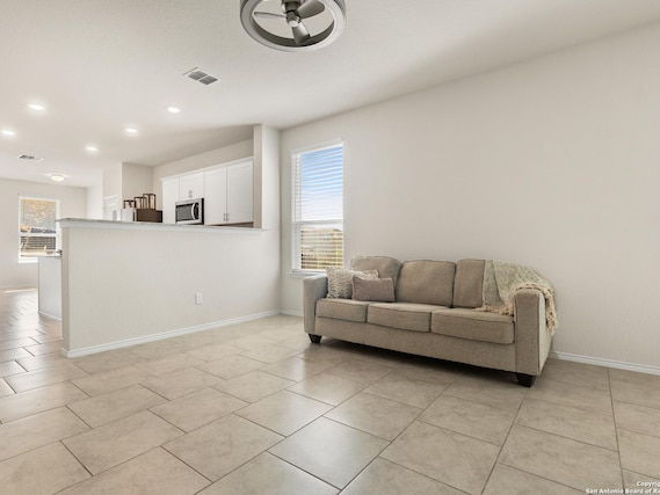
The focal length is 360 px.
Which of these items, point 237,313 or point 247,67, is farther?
point 237,313

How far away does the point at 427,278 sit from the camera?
351 cm

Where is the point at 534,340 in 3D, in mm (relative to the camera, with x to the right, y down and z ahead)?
(1380, 629, 2498)

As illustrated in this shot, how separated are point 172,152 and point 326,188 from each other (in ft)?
10.7

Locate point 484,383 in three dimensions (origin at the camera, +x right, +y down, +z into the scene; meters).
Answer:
(1.10, 0.97, 2.62)

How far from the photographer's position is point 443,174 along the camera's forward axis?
3775 mm

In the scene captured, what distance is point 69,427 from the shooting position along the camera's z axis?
1855 millimetres

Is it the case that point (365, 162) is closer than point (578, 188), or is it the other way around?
point (578, 188)

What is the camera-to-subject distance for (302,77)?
353 centimetres

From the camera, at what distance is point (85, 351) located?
10.2 feet

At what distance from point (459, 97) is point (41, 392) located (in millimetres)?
4277

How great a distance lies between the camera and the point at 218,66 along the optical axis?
330 centimetres

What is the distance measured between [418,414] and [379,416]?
0.23 m

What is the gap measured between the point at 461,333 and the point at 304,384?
1219mm

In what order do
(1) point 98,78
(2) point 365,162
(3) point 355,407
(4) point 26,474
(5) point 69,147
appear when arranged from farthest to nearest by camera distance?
(5) point 69,147 → (2) point 365,162 → (1) point 98,78 → (3) point 355,407 → (4) point 26,474

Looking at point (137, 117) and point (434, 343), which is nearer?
point (434, 343)

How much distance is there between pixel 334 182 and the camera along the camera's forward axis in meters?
4.62

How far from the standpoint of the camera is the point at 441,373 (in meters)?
2.81

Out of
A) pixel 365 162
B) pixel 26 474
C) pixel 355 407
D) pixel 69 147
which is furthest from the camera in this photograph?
pixel 69 147

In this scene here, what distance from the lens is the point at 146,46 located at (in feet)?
9.57

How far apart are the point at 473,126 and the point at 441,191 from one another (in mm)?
686

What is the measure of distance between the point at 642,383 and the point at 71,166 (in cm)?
906

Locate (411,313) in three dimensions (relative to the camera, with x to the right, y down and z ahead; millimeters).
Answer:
(662, 542, 2978)
